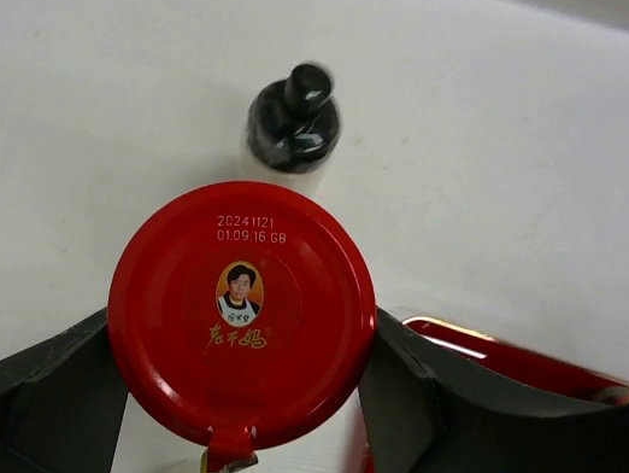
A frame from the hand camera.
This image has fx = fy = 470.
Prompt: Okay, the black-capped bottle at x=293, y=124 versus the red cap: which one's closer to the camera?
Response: the red cap

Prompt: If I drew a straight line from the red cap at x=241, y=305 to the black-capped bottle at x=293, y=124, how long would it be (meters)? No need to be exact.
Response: about 0.19 metres

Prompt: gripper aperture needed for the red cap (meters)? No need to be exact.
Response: about 0.07 metres

